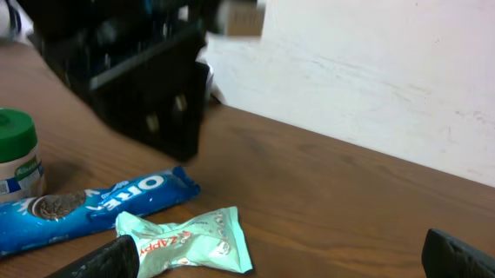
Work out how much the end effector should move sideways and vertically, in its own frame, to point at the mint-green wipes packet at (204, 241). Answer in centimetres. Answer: Left 6.7 centimetres, then down 11.1 centimetres.
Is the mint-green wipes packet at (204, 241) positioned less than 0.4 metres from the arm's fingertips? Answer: Yes.
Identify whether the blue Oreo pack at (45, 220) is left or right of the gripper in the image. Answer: Left.
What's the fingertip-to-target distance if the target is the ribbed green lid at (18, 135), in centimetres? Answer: 27.5 centimetres.
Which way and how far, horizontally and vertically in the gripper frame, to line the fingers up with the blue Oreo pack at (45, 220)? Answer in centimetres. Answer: Left 20.2 centimetres, then down 8.2 centimetres.
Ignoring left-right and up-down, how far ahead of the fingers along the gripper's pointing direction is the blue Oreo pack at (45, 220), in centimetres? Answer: 12.5 centimetres.
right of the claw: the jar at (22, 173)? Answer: No.
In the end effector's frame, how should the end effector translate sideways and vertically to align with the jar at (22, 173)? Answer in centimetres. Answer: Left 23.4 centimetres, then down 5.1 centimetres.
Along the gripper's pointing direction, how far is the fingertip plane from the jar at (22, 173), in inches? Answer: 6.0 inches.
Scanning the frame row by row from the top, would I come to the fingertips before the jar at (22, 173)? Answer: No.
